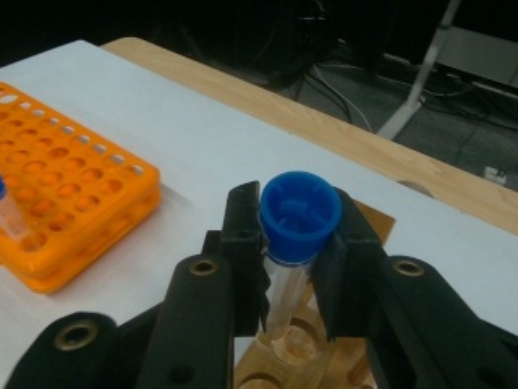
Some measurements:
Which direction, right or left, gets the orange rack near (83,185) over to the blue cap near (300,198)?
right

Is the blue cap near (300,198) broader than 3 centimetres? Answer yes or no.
no

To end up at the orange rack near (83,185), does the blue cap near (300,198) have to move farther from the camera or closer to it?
farther

